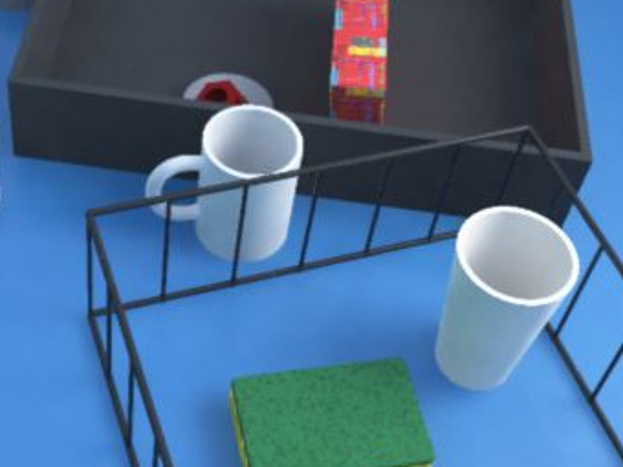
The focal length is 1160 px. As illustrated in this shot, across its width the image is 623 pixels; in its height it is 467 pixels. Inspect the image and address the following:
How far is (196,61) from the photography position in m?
0.909

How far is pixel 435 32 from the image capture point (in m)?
0.969

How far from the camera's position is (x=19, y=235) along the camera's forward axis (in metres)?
0.783

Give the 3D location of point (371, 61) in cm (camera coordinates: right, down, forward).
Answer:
(4.2, -12.1, 81.0)

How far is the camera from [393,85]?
36.27 inches

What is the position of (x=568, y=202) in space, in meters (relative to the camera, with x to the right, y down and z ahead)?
(0.181, -0.022, 0.828)

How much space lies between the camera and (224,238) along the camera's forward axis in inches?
30.66

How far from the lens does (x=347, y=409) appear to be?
0.706 metres

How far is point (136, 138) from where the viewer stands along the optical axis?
804 millimetres

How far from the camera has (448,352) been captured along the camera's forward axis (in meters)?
0.741

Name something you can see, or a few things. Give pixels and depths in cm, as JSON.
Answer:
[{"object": "mug", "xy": [244, 152], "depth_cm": 80.0}, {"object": "sponge", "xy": [328, 429], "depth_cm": 69.6}]
